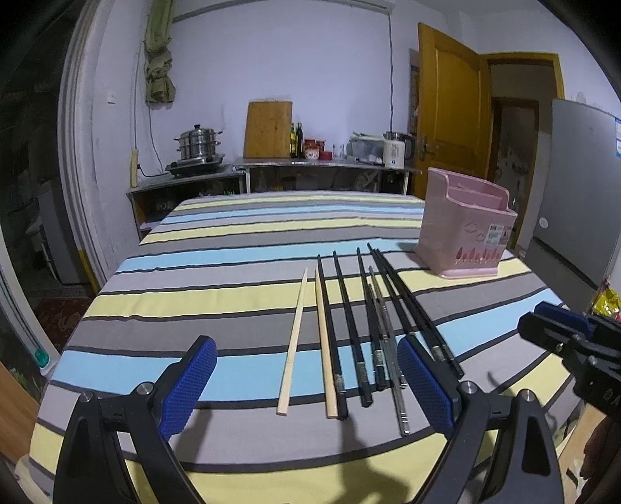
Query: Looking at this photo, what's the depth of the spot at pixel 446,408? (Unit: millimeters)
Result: Around 61mm
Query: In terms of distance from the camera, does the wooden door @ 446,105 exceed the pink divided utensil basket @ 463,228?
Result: Yep
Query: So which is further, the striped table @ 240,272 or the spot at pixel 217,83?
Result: The spot at pixel 217,83
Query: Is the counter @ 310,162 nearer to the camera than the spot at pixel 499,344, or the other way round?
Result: The spot at pixel 499,344
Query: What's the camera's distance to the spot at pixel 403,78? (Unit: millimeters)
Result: Around 1373mm
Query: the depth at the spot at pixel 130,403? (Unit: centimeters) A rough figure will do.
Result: Around 5cm
